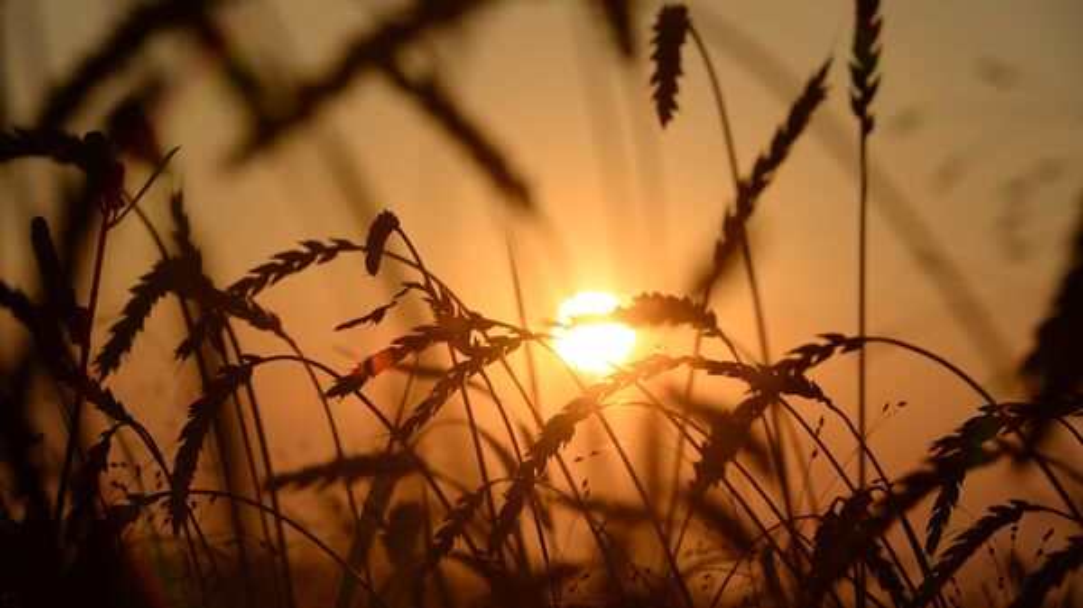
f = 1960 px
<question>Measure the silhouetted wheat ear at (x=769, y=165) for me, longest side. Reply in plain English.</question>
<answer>The span of the silhouetted wheat ear at (x=769, y=165) along its longest direction is 3.7in.</answer>
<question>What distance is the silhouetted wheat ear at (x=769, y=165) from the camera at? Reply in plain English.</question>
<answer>The silhouetted wheat ear at (x=769, y=165) sits 30.9in from the camera.</answer>
